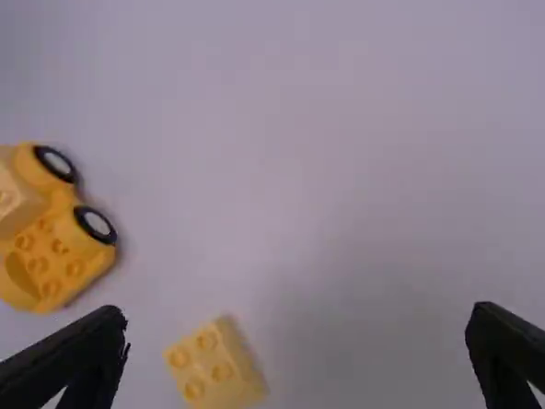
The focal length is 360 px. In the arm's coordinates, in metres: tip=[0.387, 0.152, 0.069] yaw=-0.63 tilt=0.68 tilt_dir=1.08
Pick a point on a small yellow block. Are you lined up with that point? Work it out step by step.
Small yellow block: pixel (212, 367)
Where the gripper would land if it went straight down: (320, 297)
Gap right in the image ≈ -0.054 m
Gap up in the image ≈ -0.033 m
Image right, in the arm's axes = (cos(yaw), sin(yaw)) = (cos(-0.63), sin(-0.63)) = (0.808, -0.589)
Image up, in the arm's axes = (-sin(yaw), cos(yaw)) = (0.589, 0.808)
Move = gap right × image right + gap up × image up = -0.054 × (0.808, -0.589) + (-0.033) × (0.589, 0.808) = (-0.063, 0.005) m
Target = tip + move = (0.387, 0.152) + (-0.063, 0.005) = (0.324, 0.157) m
Length of the move = √((-0.063)² + 0.005²) = 0.063 m
Lined up (within 0.02 m)? 0.063 ≥ 0.02, so no
